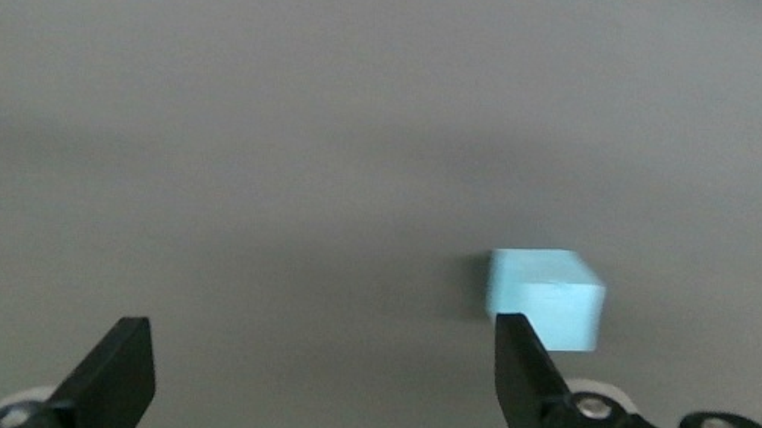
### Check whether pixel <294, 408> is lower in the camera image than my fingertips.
yes

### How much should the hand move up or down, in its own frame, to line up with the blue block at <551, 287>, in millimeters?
down: 69mm

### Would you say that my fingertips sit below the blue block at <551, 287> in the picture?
yes

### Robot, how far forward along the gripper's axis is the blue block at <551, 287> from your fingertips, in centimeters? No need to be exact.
24cm

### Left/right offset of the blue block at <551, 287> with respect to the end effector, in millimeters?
right: 142mm

